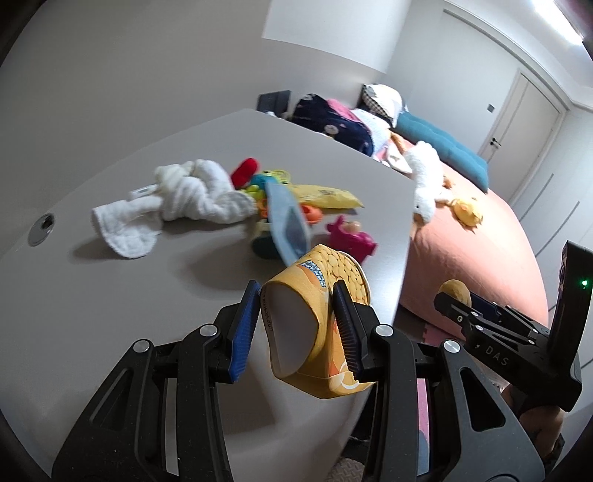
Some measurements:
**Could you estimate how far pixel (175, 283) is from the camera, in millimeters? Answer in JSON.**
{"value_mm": 202}

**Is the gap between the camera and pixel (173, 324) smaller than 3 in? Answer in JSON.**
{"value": false}

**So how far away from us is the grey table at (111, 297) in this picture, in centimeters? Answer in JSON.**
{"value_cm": 16.7}

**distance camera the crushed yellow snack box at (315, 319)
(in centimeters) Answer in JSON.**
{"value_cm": 10.0}

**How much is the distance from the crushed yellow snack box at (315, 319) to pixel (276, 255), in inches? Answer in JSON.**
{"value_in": 5.8}

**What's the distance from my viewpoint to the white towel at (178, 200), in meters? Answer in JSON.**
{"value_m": 0.224}

